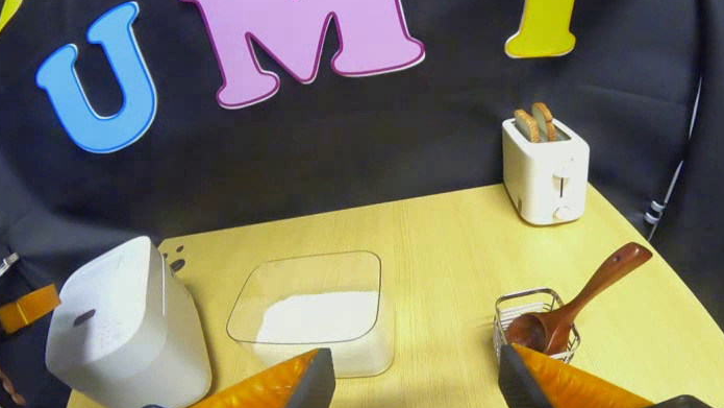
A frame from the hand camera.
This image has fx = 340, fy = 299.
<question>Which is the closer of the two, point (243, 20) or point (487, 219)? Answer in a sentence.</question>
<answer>In this photo, of point (243, 20) and point (487, 219), the one closer to the camera is point (243, 20).</answer>
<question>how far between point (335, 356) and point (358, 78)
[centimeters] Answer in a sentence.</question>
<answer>Between point (335, 356) and point (358, 78), the distance is 47.1cm.</answer>
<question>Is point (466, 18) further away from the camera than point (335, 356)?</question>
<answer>yes</answer>
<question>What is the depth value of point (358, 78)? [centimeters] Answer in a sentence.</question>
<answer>The distance from the camera to point (358, 78) comes out to 53.3cm.</answer>
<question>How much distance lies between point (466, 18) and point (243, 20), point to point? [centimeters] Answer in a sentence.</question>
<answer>The 3D distance between point (466, 18) and point (243, 20) comes to 35.4cm.</answer>
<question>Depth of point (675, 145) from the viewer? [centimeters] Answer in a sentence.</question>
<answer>Measured from the camera, point (675, 145) is 50.3cm away.</answer>
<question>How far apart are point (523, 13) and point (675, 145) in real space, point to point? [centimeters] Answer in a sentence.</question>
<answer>The vector from point (523, 13) to point (675, 145) has a length of 49.4cm.</answer>
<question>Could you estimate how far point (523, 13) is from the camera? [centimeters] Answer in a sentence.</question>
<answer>Point (523, 13) appears at a camera distance of 43.8cm.</answer>
